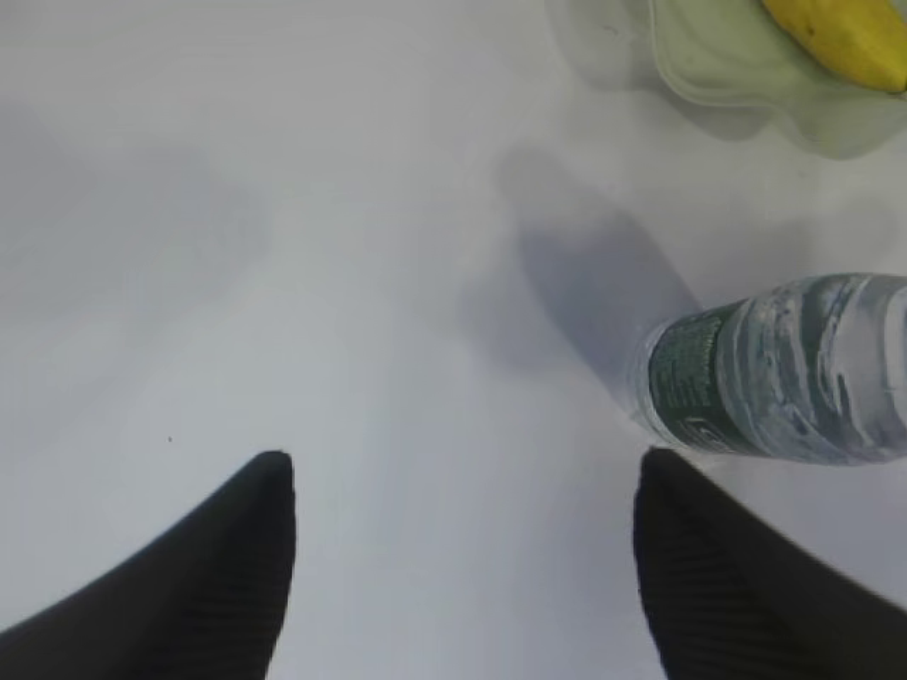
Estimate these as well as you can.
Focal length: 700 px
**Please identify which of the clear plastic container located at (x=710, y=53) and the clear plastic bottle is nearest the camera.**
Closer: the clear plastic bottle

